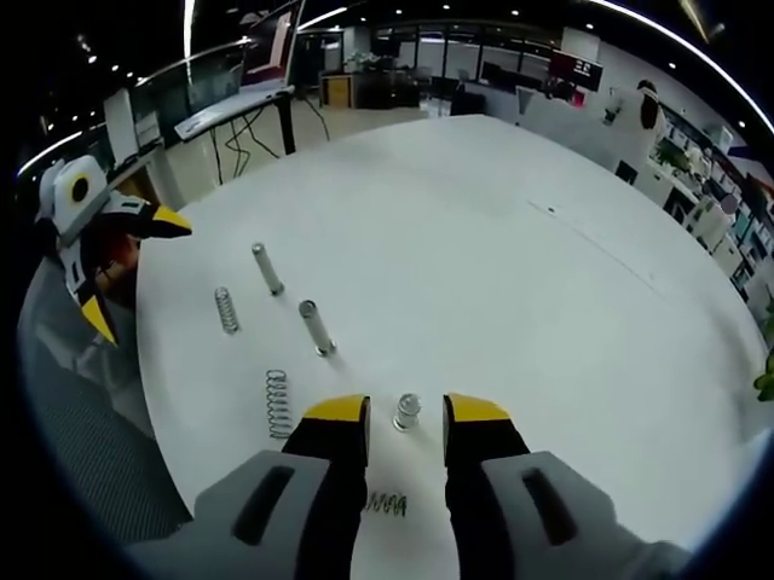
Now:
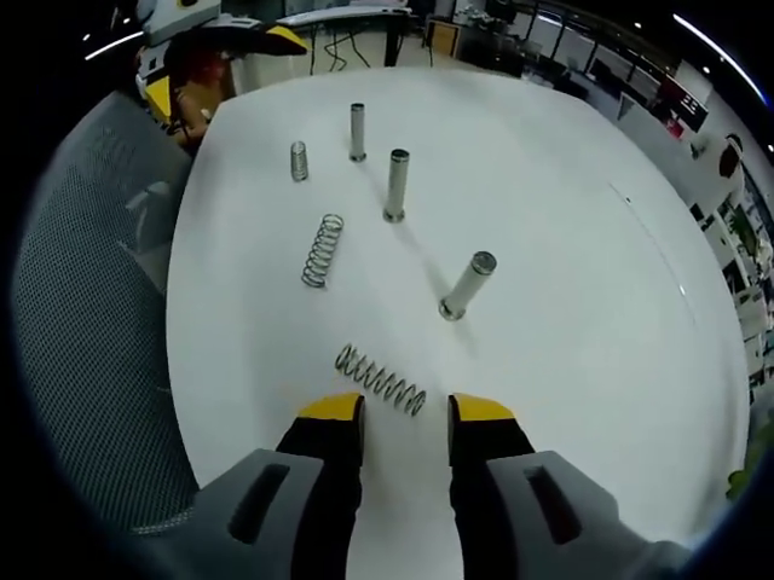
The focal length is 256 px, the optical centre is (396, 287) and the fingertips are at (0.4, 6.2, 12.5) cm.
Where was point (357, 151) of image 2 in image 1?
[274, 286]
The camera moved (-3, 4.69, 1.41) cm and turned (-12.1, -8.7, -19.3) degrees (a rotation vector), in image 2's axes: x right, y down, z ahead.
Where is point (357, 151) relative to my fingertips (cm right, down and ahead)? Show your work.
In image 1: (274, 286)
Lens distortion: too large to triangulate
Estimated depth ≈ 21.7 cm
Right of the camera ≈ -3.7 cm
Down from the camera ≈ -12.9 cm
Offset = (right, down, depth) - fingertips = (-3.7, -12.9, 21.7) - (0.4, 6.2, 12.5) = (-4.1, -19.1, 9.2) cm
Between the fingers? no
